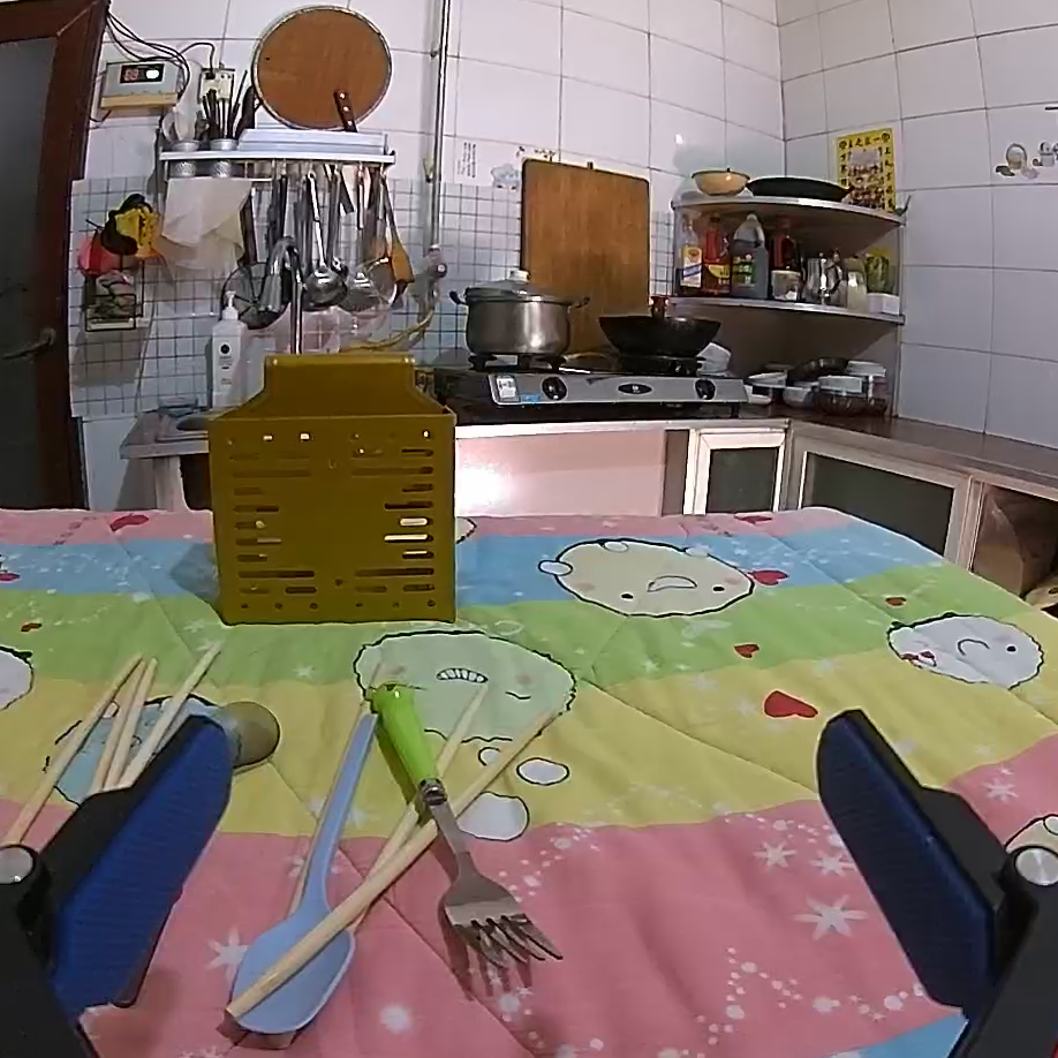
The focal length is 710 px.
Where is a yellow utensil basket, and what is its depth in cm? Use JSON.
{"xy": [334, 466], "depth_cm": 41.6}
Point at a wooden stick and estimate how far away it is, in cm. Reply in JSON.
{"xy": [66, 747], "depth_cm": 25.6}
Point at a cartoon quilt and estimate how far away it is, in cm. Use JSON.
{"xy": [732, 1038], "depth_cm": 14.7}
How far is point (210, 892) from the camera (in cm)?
19.7
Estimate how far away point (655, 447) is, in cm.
163.4
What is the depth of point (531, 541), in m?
0.577
